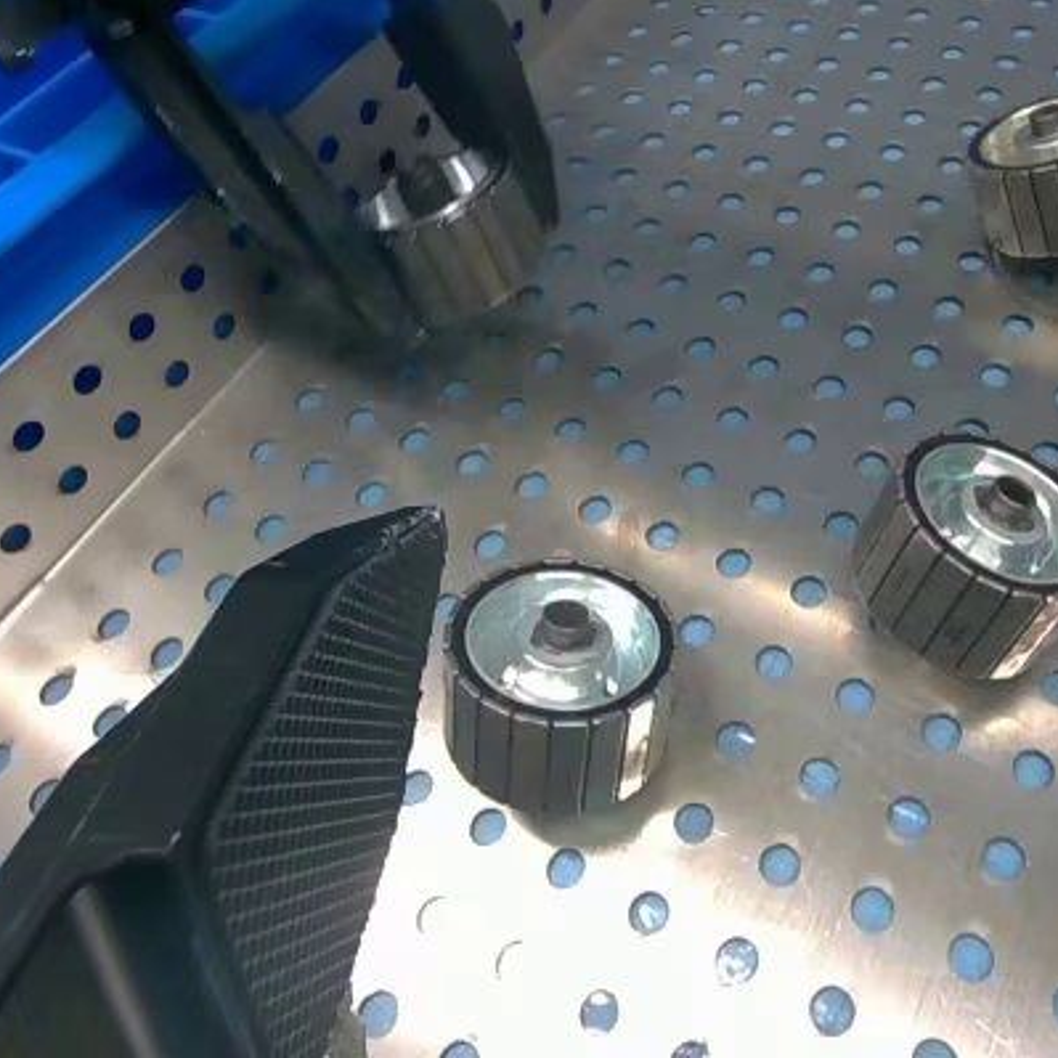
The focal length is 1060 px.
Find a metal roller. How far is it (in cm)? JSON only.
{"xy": [977, 552], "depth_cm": 17.7}
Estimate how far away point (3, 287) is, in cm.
21.0
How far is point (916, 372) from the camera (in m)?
0.247
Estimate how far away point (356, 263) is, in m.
0.232
